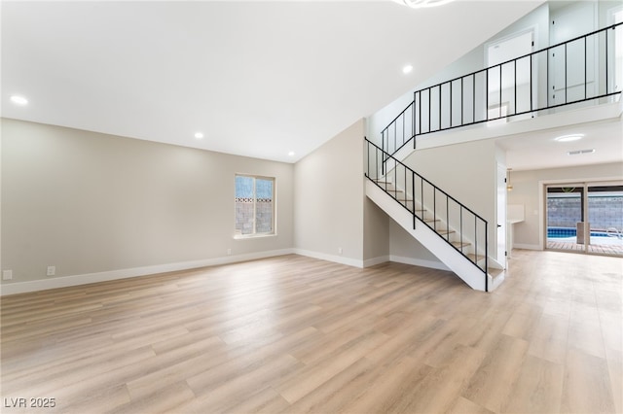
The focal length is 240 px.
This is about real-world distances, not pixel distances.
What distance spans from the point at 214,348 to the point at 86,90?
386 cm

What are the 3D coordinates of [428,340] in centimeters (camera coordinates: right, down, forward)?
(117, 133, 242)

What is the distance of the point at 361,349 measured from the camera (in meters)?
2.26

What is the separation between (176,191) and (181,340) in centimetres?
355

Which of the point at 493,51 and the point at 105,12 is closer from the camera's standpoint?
the point at 105,12

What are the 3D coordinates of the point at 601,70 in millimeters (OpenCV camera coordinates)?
(6339, -2994, 5324)

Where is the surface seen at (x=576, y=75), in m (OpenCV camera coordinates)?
(6.05, -3.01, 5.55)

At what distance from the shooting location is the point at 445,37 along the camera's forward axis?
3.45 metres

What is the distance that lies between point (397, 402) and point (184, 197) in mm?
5130

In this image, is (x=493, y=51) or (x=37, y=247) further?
(x=493, y=51)

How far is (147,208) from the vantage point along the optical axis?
15.7ft

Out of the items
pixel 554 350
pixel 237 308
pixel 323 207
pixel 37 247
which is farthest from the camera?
pixel 323 207

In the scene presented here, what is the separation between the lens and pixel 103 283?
4211 millimetres

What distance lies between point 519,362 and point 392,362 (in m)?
1.07

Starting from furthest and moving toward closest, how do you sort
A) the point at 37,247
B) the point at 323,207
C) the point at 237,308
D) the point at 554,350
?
1. the point at 323,207
2. the point at 37,247
3. the point at 237,308
4. the point at 554,350

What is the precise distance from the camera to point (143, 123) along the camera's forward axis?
431 centimetres

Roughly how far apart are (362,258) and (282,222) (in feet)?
8.51

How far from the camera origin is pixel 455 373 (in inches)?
75.6

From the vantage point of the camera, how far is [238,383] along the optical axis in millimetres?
1823

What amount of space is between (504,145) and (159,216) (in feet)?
22.9

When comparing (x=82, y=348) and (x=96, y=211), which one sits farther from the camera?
(x=96, y=211)

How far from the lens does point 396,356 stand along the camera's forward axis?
7.08 feet

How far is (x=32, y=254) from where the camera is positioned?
3.80 m
